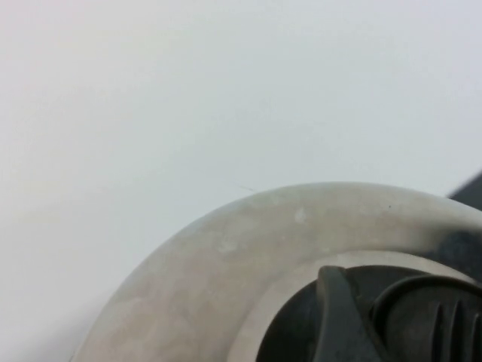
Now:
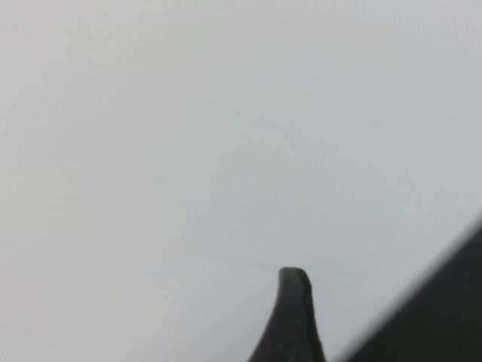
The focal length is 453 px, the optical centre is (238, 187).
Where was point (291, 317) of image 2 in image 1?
on the gripper
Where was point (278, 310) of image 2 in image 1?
on the gripper
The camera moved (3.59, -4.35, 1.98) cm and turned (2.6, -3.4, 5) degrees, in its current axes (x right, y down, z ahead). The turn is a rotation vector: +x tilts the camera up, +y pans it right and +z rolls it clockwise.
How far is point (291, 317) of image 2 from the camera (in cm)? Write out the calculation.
Match in image 1: it moves with the camera, so can't triangulate
Depth by eye ≈ 8.5 cm
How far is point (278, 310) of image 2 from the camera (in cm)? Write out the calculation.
Match in image 1: it moves with the camera, so can't triangulate
Depth by eye ≈ 8.8 cm
